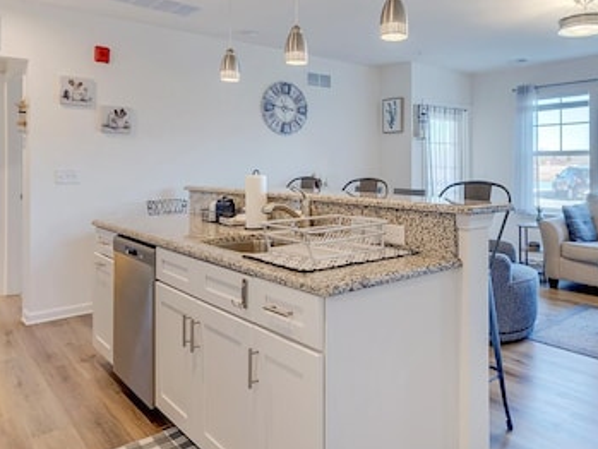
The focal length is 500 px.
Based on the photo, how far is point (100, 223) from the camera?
3219 millimetres

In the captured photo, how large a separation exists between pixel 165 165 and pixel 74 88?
0.97 metres

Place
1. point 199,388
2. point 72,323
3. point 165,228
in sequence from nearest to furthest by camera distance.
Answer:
point 199,388 < point 165,228 < point 72,323

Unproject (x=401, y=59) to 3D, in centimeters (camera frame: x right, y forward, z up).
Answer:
(126, 580, 201)

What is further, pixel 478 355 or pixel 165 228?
pixel 165 228

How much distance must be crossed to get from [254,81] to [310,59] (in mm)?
838

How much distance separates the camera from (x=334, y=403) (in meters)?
1.54

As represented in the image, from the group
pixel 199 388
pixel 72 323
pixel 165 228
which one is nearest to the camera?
pixel 199 388

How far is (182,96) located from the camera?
193 inches

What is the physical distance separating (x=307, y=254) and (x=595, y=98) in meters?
4.94

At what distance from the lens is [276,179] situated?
5.64m

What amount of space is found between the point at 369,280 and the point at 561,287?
13.5ft

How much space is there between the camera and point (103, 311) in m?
3.29

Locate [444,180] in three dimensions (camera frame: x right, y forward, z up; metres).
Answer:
(1.96, 6.44, 0.58)

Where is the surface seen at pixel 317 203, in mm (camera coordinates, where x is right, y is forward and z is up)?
(108, 2538, 113)

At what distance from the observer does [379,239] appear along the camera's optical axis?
207cm

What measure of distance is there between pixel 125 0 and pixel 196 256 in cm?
275

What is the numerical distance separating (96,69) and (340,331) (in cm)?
383

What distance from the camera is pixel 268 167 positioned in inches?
218

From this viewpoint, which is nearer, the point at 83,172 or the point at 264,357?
the point at 264,357

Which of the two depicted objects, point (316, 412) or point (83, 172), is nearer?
point (316, 412)

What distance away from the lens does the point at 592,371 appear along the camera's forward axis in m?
2.91

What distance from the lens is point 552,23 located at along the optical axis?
13.2ft
